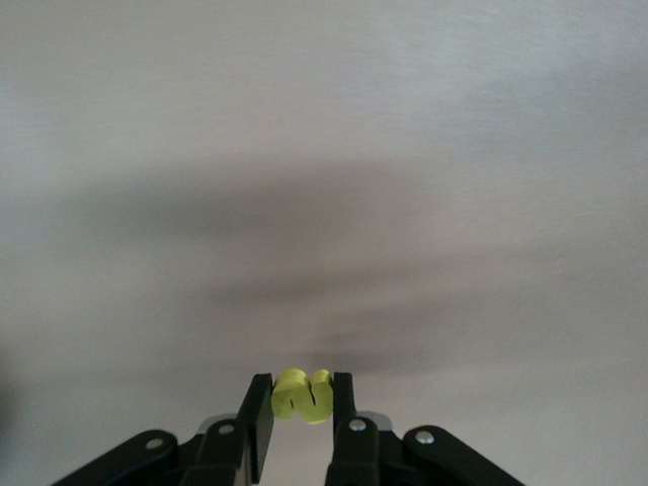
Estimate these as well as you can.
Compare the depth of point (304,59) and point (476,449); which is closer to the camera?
point (304,59)
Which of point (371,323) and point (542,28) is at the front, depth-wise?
point (542,28)
